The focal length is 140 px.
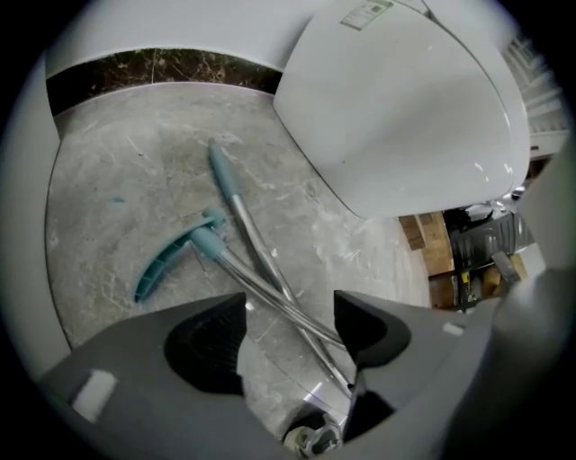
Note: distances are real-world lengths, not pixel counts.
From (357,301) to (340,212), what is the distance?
0.922 feet

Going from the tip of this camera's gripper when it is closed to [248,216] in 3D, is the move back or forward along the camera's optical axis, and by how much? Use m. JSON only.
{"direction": "forward", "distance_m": 0.057}

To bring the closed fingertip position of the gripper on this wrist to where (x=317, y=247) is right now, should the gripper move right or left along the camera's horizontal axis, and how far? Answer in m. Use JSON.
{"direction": "right", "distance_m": 0.041}

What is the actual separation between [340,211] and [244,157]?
0.805ft

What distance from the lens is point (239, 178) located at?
194mm

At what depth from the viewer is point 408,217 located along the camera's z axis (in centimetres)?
64.6

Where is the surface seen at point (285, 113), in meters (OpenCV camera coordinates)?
(-0.009, -0.313, 0.300)

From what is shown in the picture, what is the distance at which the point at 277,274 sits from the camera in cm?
16.0

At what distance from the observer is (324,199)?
0.978ft

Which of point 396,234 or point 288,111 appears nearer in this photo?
point 288,111

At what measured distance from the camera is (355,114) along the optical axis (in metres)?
0.19

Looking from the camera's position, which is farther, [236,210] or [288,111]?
[288,111]

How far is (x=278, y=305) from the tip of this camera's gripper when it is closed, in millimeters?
27

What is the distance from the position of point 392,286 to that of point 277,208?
0.46 meters

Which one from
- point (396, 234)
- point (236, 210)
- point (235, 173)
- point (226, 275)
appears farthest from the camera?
point (396, 234)

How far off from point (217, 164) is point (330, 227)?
0.23 meters

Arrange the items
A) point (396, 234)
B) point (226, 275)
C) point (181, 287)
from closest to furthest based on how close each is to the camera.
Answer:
point (181, 287), point (226, 275), point (396, 234)

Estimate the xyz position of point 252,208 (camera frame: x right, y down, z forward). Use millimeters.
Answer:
(-52, -29, 189)

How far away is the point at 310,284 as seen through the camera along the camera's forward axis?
0.20 m

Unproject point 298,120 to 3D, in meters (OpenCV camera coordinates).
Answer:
(0.023, -0.266, 0.279)

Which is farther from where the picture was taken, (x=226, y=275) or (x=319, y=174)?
(x=319, y=174)

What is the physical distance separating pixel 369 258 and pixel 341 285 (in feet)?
0.50

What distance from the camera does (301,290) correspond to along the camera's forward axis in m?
0.18

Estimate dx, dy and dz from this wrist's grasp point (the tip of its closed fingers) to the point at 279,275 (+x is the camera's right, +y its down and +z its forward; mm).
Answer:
(-20, 4, 51)

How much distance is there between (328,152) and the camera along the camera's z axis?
0.27 metres

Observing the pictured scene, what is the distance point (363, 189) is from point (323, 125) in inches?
6.53

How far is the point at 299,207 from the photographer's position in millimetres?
242
